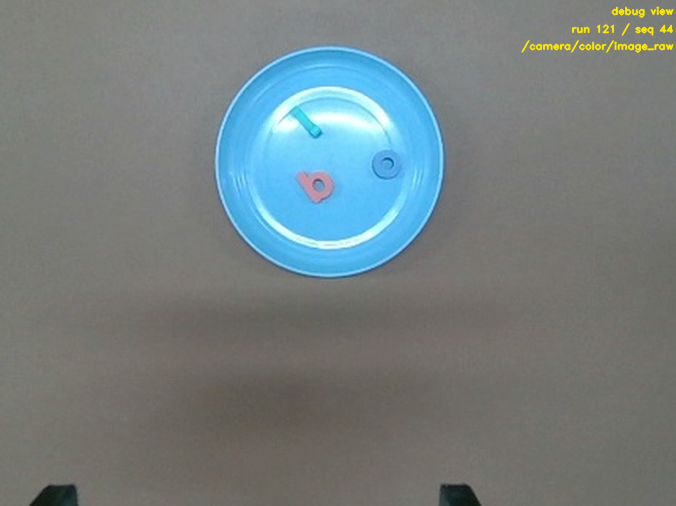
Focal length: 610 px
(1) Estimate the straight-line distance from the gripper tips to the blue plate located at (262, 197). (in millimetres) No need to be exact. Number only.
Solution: 407
